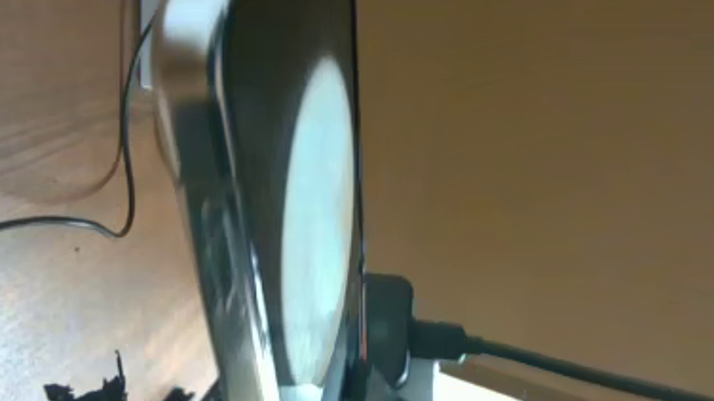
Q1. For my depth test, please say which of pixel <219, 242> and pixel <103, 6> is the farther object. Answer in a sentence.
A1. In this photo, of pixel <219, 242> and pixel <103, 6>, the more distant one is pixel <103, 6>.

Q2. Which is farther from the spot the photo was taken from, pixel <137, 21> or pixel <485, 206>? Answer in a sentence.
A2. Comparing pixel <485, 206> and pixel <137, 21>, the more distant object is pixel <485, 206>.

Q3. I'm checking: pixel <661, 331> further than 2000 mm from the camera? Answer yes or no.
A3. no

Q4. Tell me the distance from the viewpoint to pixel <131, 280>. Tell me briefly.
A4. By my estimate, pixel <131, 280> is 516 mm from the camera.

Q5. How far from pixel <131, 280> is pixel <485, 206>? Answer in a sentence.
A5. A straight line from pixel <485, 206> to pixel <131, 280> would be 489 mm long.

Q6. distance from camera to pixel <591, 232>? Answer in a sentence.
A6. From where the picture was taken, pixel <591, 232> is about 802 mm away.

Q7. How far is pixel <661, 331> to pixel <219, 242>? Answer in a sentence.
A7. Pixel <219, 242> lies at a distance from pixel <661, 331> of about 859 mm.

